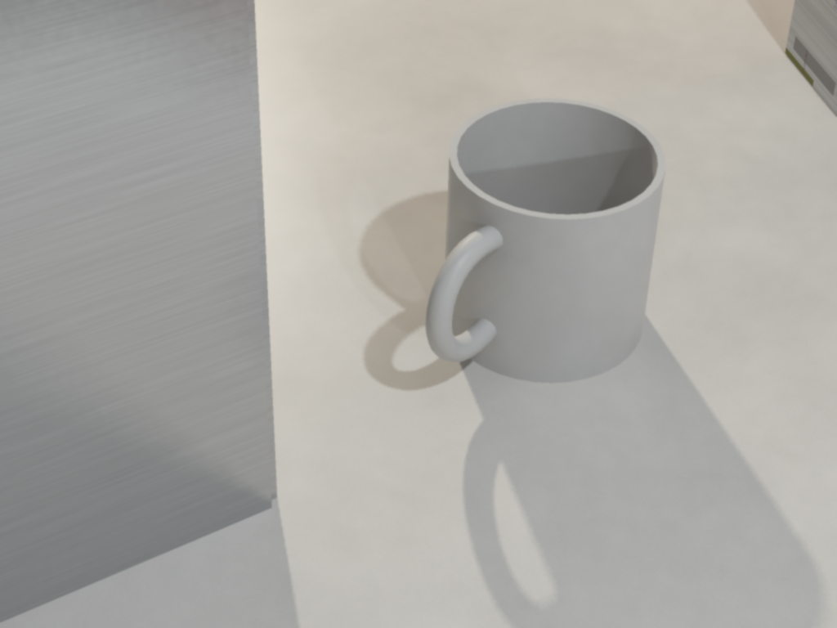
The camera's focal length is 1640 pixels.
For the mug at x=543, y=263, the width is 8.1cm.
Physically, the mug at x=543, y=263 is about 11.5cm in length.
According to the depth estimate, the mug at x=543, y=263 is 61.2cm from the camera.
